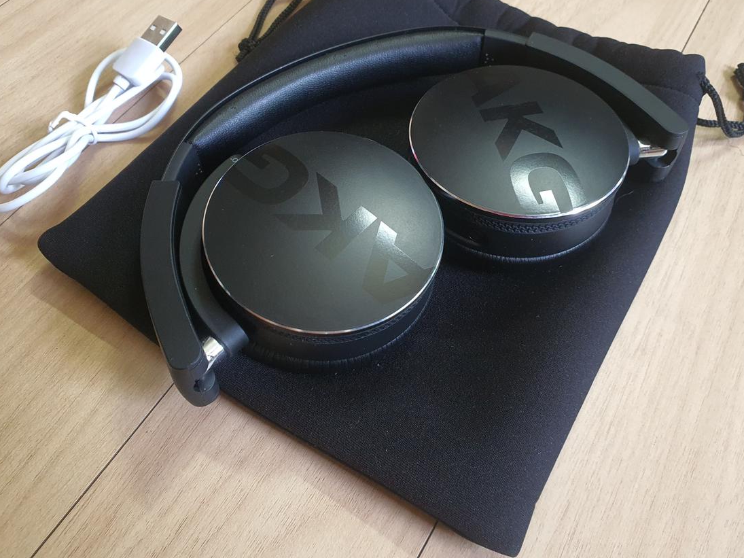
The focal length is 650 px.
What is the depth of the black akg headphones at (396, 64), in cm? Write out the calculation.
Edge pixels: (169, 370), (668, 104)
True span ≈ 21.4 cm
Span in pixels = sqrt((668 - 169)^2 + (370 - 104)^2) = 565 px
Depth = focal length * true span / span in pixels = 650 * 21.4 / 565 = 24.6 cm
